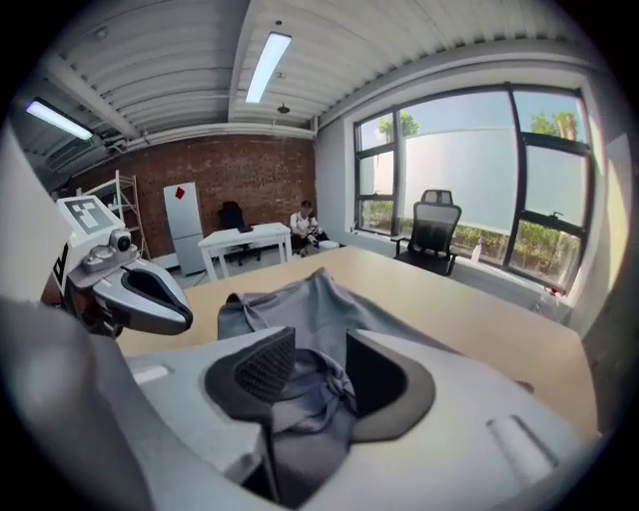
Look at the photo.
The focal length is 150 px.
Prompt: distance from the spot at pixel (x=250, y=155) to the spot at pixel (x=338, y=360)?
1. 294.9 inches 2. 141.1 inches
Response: 2.

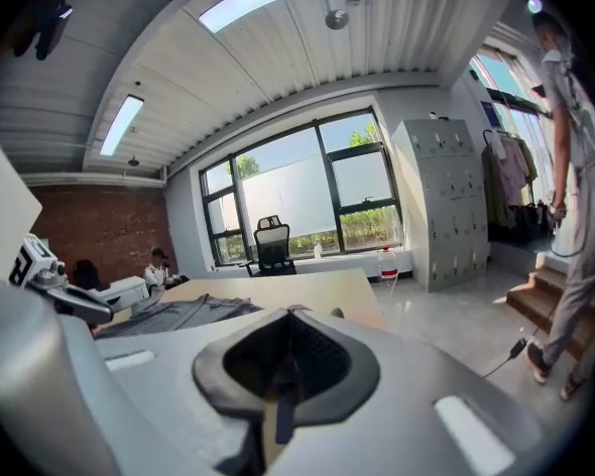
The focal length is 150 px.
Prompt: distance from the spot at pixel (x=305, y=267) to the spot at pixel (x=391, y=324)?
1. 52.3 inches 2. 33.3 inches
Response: 1.

